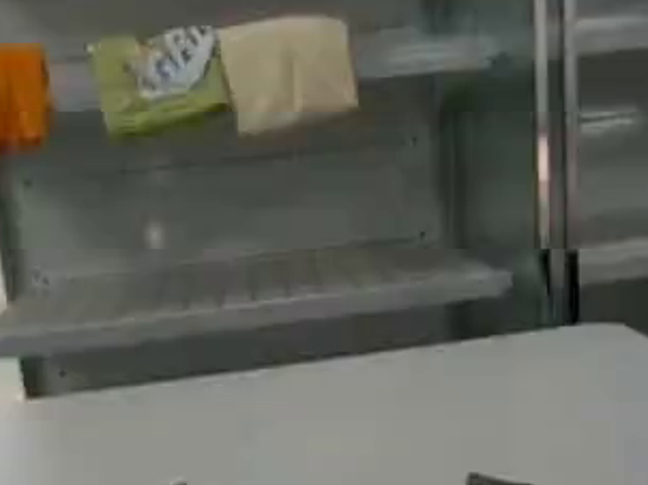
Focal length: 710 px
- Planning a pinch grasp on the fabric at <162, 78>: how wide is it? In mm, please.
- Probably around 180 millimetres.
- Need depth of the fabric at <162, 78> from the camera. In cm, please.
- 104.9 centimetres or so.
